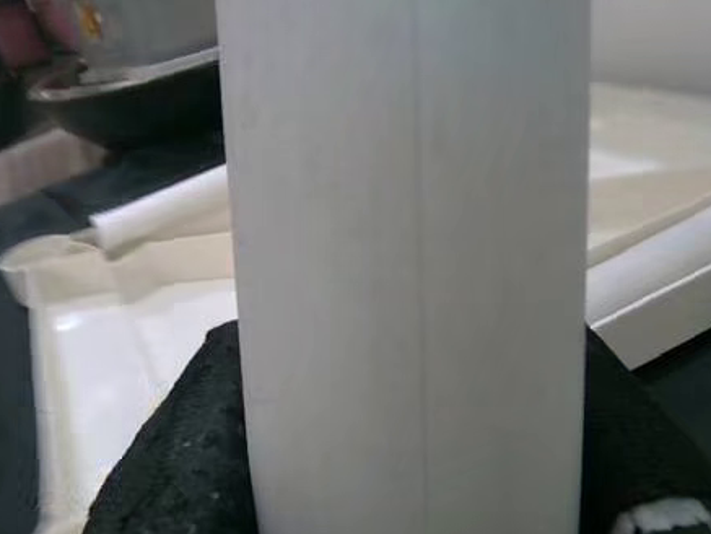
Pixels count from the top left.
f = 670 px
Looking at this photo, would you say pixel column 358, row 161 is nearer to the camera than pixel column 15, row 477?
Yes.
Measure how far pixel column 358, row 161 and pixel column 15, row 477 are from each other.
~32.8 centimetres.
Which one is less deep in the scene, pixel column 365, row 308 or pixel column 690, row 386?
Pixel column 365, row 308.
Could you estimate how far pixel column 127, row 468 is from the camera?
~6.1 centimetres.
What's the depth of pixel column 488, row 109 in this frame?
~5.6 centimetres.
In this picture, how far from the camera is pixel column 580, row 513?
~6.2 centimetres.
In three-dimensional space, how far apart are pixel column 488, row 109 and pixel column 580, row 513?
~3.8 centimetres.
